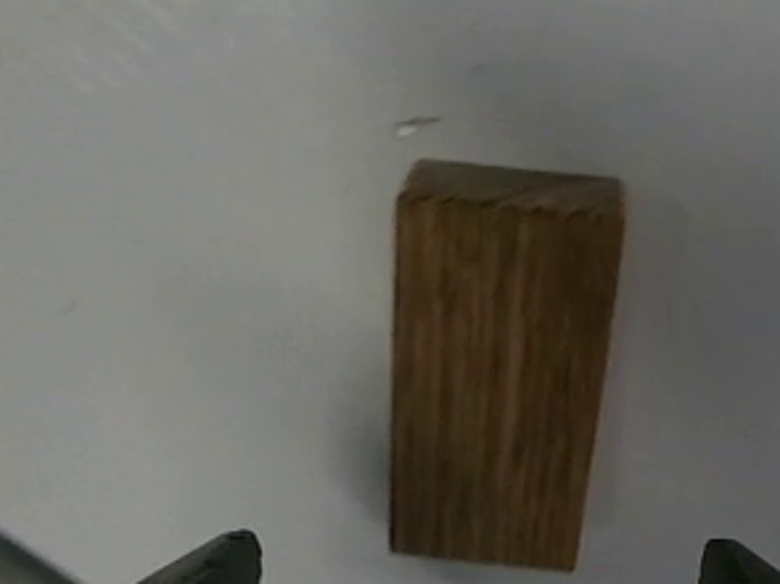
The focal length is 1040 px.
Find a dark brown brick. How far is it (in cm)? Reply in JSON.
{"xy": [508, 365], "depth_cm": 14.4}
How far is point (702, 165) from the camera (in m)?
0.14
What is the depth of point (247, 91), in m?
0.14
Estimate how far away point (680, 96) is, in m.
0.14
